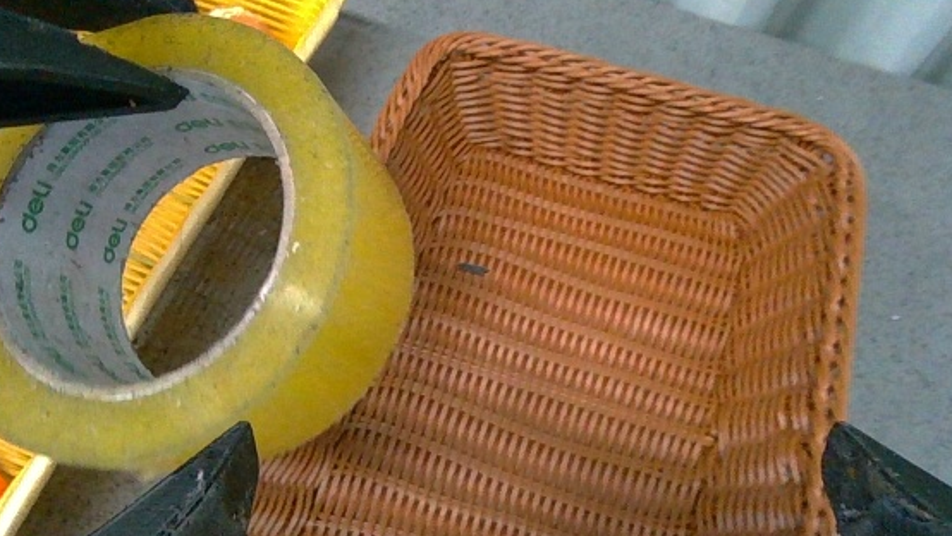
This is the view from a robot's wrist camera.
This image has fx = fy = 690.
what's the forward distance to the tape seen at x=335, y=294 from the fingertips along the approach axis
Use centimetres. Just the number.
=> 5
how far sideways is the tape seen at x=335, y=294 from the tool tip
Use centimetres. Just the number. Positive means right.
=> -4
How much reach is still needed along the approach axis to get level with the basket seen at x=610, y=382 (centimetres)? Just the number.
=> 20
Left or right of the claw is the basket seen at x=610, y=382?
=> right
